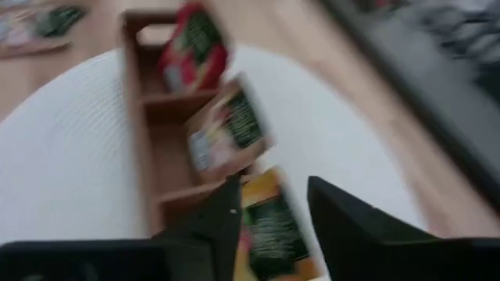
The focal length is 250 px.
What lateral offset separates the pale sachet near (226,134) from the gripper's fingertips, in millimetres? Around 29 mm left.
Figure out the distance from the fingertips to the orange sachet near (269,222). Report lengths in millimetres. The orange sachet near (269,222) is 50 mm away.
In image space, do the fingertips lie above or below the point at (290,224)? The fingertips appear above the point at (290,224) in the image.
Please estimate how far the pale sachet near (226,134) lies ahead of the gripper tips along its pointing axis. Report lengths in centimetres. Still 8.5 cm.
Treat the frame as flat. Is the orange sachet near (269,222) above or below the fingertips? The orange sachet near (269,222) appears below the fingertips in the frame.
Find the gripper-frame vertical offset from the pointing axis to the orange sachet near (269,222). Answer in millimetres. Move the gripper 42 mm down.
